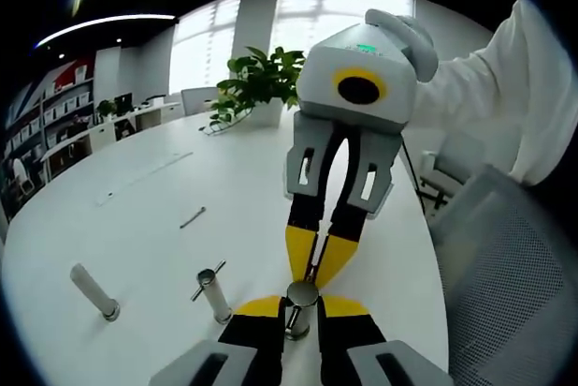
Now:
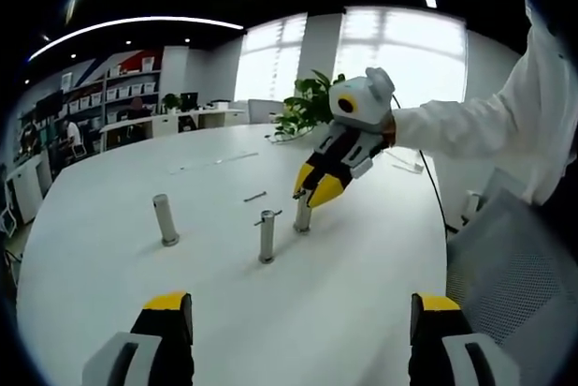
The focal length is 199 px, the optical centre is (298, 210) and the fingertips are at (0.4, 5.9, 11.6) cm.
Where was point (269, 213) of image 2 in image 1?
[208, 277]
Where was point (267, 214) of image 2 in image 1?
[205, 280]
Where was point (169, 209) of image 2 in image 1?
[92, 280]
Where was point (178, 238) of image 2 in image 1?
[117, 308]
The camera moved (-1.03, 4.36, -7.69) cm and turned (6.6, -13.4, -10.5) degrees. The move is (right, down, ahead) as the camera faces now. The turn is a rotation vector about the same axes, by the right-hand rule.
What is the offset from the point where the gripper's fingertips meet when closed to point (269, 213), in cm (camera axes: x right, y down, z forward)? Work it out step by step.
Same point in image 1: (208, 277)
Lens distortion: large, but it mostly cancels out here
Corrected for the turn = (208, 277) rotated by (-6.6, 13.4, 10.5) degrees = (245, 284)
Shift in y = 284 - 213 = 71 px
Pixels from centre = 284 - 210 = 74 px
Depth = (focal length · move down - pixels from centre · move ahead) / shift = (199 · 4.36 - 74 · (-7.69)) / 71 = (867.64 - (-569.06)) / 71 = 1436.7 / 71 = 20.2 cm
Right of the camera = (x - centre x) · depth / focal length = (269 - 298) · 20.2 / 199 = -2.9 cm
Down from the camera = (y - centre y) · depth / focal length = (213 - 210) · 20.2 / 199 = 0.3 cm
From the fingertips = (right, down, depth) - fingertips = (-2.9, 0.3, 20.2) - (0.4, 5.9, 11.6) = (-3.3, -5.6, 8.6) cm
If I closed now, would that point be between the fingertips? no
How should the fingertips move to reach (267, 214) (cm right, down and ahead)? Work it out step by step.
Same point in image 1: (205, 280)
Lens distortion: large, but it mostly cancels out here
Corrected for the turn = (205, 280) rotated by (-6.6, 13.4, 10.5) degrees = (242, 286)
Shift in y = 286 - 214 = 72 px
Pixels from centre = 286 - 210 = 76 px
Depth = (focal length · move down - pixels from centre · move ahead) / shift = (199 · 4.36 - 76 · (-7.69)) / 72 = (867.64 - (-584.44)) / 72 = 1452.08 / 72 = 20.2 cm
Right of the camera = (x - centre x) · depth / focal length = (267 - 298) · 20.2 / 199 = -3.1 cm
Down from the camera = (y - centre y) · depth / focal length = (214 - 210) · 20.2 / 199 = 0.4 cm
From the fingertips = (right, down, depth) - fingertips = (-3.1, 0.4, 20.2) - (0.4, 5.9, 11.6) = (-3.5, -5.5, 8.6) cm
If I closed now, would that point be between the fingertips? no
